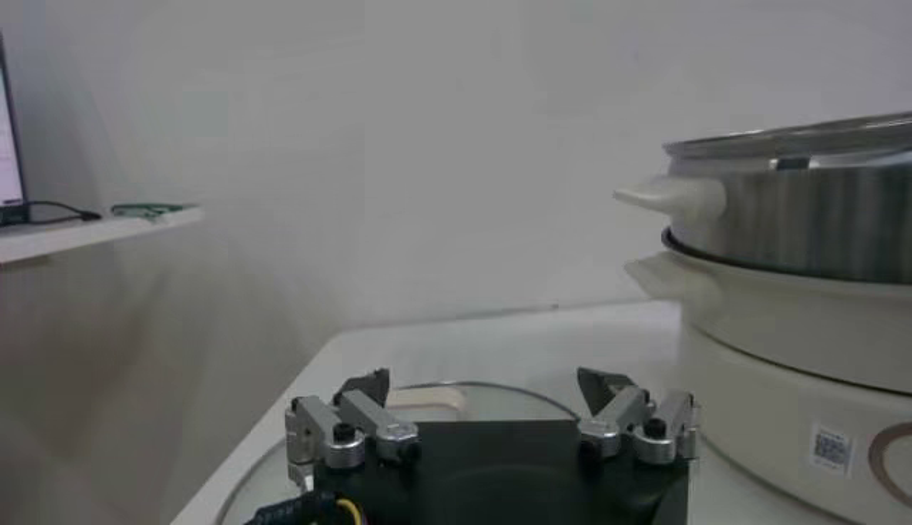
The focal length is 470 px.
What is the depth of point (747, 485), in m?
0.29
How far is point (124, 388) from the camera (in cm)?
75.6
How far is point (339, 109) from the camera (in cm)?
63.2
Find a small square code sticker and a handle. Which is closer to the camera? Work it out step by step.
Small square code sticker: pixel (831, 444), depth ≈ 24.2 cm
Handle: pixel (670, 280), depth ≈ 30.8 cm
Compare the depths: 24.2 < 30.8
Closer to the camera: small square code sticker
